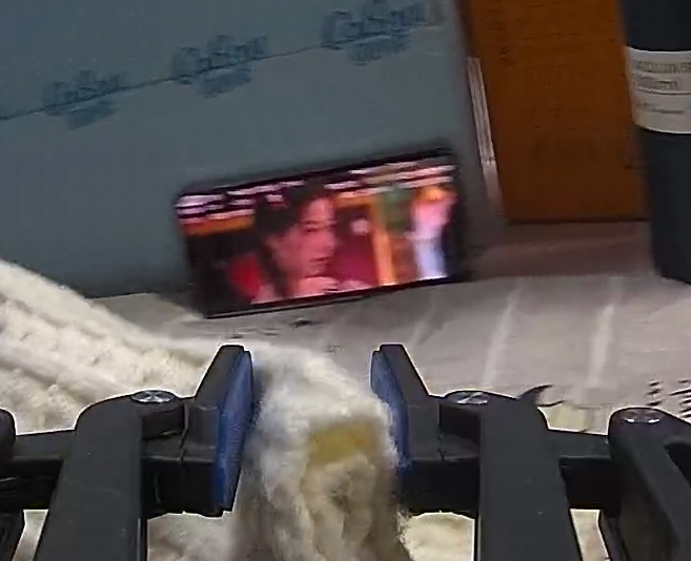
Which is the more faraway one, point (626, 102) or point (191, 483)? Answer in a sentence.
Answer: That would be point (626, 102).
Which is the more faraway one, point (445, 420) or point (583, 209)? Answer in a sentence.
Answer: That would be point (583, 209).
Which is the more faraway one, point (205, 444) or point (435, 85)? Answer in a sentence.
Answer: That would be point (435, 85).
